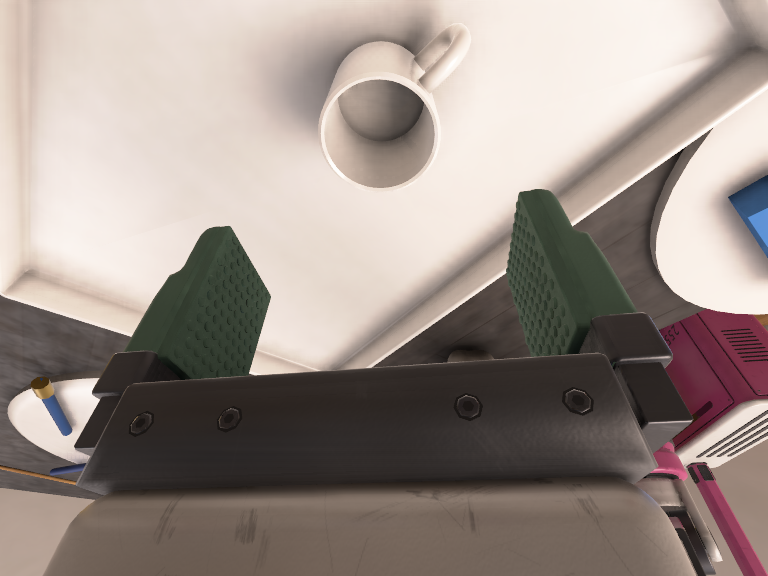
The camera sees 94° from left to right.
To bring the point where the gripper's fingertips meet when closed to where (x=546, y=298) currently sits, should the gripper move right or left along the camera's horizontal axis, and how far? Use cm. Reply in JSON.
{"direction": "right", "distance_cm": 4.4}

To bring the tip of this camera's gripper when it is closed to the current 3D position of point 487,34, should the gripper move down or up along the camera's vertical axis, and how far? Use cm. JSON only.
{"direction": "up", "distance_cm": 16.6}

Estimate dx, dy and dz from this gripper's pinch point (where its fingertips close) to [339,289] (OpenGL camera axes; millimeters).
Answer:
(-54, -15, -326)

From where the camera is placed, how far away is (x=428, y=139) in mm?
254

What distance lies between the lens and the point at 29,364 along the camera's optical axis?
0.616 m

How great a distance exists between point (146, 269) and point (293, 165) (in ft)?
0.807

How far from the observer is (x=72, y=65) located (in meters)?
0.271

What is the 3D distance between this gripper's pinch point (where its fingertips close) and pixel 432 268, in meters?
0.303

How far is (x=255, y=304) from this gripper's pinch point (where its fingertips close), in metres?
0.050

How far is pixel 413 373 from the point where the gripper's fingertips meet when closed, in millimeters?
71

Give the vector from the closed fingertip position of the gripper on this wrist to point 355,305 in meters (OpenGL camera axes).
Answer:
(-0.036, -0.037, -0.350)

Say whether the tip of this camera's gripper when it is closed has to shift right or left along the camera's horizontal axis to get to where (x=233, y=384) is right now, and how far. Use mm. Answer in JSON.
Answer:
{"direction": "left", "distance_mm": 27}

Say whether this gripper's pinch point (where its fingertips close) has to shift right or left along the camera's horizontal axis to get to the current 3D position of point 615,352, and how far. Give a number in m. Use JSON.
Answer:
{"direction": "right", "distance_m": 0.047}

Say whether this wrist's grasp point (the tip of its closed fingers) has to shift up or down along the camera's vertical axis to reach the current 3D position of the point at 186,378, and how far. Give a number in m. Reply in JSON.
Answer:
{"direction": "down", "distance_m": 0.038}

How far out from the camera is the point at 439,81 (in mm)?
216

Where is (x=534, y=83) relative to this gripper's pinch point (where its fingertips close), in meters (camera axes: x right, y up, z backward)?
(0.119, 0.145, -0.147)

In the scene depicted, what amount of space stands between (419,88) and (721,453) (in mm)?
1389

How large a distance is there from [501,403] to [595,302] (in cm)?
3.6

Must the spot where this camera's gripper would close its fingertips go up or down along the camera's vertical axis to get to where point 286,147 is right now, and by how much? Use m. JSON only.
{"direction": "up", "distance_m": 0.111}

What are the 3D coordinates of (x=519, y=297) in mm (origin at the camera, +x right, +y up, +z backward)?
(45, -3, -119)
